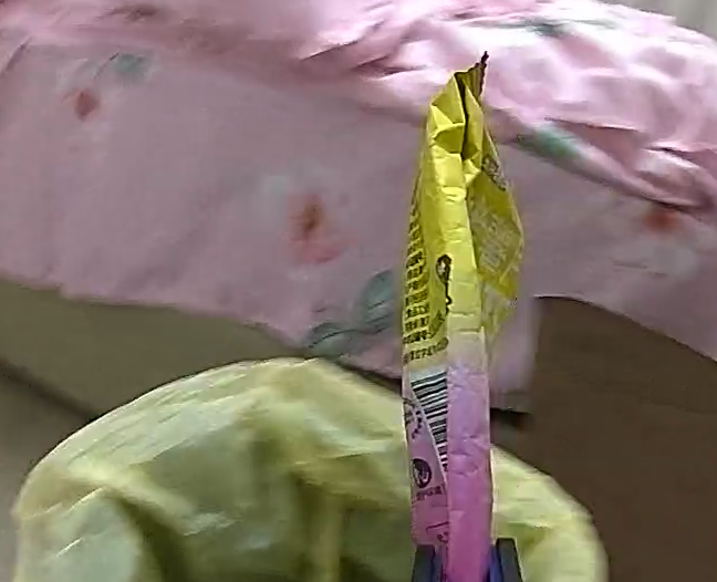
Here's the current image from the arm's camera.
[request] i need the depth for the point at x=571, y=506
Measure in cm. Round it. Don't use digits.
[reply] twenty-seven centimetres
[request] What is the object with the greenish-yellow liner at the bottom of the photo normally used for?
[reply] Holding trash
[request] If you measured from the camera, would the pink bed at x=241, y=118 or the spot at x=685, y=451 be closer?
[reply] the spot at x=685, y=451
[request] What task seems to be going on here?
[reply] The gripper seems to be throwing an empty wrapper into a trash bin.
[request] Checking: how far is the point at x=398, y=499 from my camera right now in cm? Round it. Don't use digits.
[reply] thirty-three centimetres
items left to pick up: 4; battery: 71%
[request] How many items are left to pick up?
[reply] 4 items
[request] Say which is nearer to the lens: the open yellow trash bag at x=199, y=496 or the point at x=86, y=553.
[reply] the point at x=86, y=553
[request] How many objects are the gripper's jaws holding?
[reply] The jaws are holding one object.
